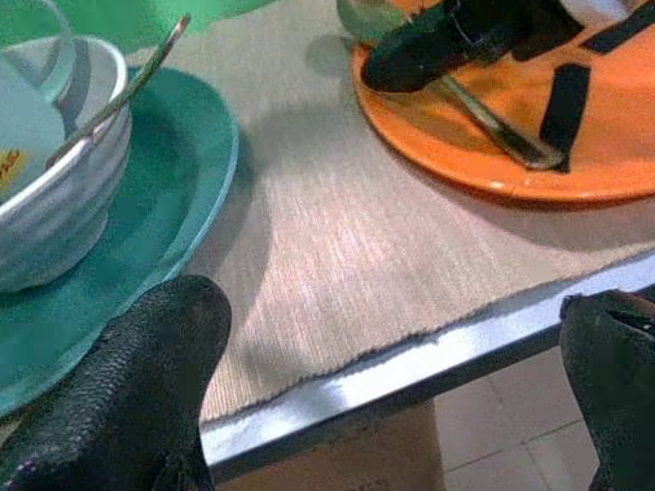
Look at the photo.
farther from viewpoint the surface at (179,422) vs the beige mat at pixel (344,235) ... The beige mat at pixel (344,235)
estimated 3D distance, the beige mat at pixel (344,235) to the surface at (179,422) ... 161 mm
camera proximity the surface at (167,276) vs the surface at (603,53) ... The surface at (167,276)
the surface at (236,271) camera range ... 232 mm
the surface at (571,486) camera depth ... 768 mm
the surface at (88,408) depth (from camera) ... 61 mm
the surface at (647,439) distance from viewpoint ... 70 mm
